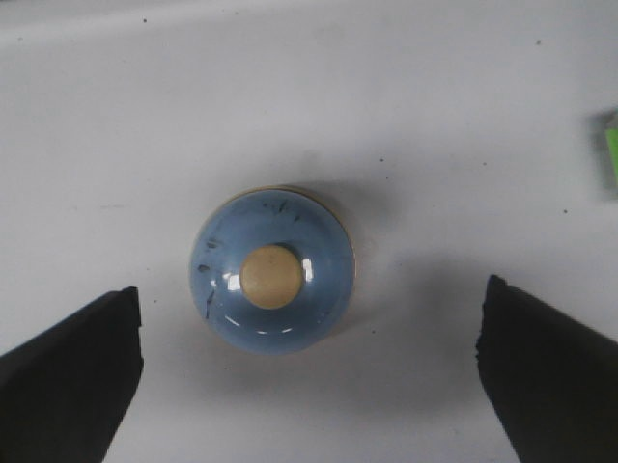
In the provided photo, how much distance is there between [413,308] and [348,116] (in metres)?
0.08

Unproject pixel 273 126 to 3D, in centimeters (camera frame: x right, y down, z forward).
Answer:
(-1.5, -3.4, 19.4)

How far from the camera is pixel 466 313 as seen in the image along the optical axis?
19.1 centimetres

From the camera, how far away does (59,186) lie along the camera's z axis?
0.19 metres

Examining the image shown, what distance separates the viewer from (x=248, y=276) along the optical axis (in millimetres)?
148

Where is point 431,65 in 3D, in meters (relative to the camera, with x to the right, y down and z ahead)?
(0.050, -0.060, 0.198)

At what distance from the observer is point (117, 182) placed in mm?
191

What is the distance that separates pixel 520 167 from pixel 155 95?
0.499 ft

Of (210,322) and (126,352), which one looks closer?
(126,352)

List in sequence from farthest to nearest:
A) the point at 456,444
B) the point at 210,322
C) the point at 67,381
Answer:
1. the point at 456,444
2. the point at 210,322
3. the point at 67,381

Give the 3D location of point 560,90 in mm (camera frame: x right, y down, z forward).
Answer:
(104, -50, 198)

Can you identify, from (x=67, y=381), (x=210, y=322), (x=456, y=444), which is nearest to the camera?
(x=67, y=381)

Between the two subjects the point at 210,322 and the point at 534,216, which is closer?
the point at 210,322

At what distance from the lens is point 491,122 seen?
0.645 ft

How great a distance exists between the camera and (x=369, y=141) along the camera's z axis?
195 millimetres

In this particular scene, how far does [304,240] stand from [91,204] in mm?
93

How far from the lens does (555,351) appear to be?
78mm

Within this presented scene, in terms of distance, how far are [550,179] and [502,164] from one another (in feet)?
0.07

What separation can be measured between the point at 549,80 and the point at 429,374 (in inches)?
5.14

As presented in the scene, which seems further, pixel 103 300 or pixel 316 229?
pixel 316 229

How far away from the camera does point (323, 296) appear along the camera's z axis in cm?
15.6

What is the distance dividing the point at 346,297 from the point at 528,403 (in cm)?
8.4

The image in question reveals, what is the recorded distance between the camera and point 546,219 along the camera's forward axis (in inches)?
7.64
